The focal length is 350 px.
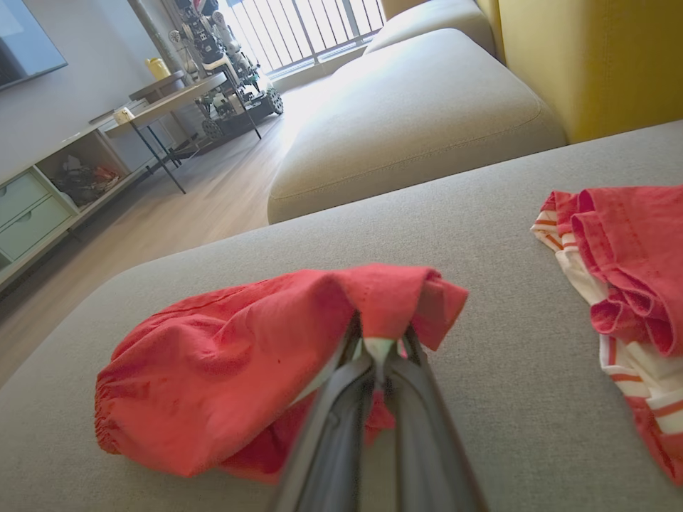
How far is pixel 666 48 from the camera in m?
0.394

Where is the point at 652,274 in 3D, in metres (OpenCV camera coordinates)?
(0.166, 0.010, 0.173)

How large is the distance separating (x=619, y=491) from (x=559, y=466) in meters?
0.025

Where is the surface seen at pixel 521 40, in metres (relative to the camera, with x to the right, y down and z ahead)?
(0.444, -0.531, 0.826)

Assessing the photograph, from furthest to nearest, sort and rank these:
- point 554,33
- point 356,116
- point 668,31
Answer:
1. point 356,116
2. point 554,33
3. point 668,31

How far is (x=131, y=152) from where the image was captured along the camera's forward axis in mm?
2401

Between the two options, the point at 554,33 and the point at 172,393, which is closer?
the point at 172,393

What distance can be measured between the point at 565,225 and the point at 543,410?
13.1 cm

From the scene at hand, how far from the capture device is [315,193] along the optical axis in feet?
2.162

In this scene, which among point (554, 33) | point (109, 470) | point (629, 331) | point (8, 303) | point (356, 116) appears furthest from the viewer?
point (8, 303)

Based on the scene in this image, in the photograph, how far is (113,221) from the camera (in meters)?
2.263

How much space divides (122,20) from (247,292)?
3.366 m

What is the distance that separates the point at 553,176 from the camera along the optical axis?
0.329 meters

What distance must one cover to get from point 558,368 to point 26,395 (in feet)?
1.757

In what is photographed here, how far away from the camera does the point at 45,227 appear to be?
1.952 m

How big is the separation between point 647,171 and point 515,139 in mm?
300

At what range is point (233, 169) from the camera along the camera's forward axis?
210.4 cm

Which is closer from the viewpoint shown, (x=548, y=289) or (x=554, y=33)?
(x=548, y=289)

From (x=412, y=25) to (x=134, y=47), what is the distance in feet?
7.418

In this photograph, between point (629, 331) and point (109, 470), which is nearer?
point (629, 331)

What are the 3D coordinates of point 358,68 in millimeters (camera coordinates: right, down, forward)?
(64, -661, 1247)

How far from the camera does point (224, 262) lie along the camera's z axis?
0.460 m

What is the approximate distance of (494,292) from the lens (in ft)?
0.800
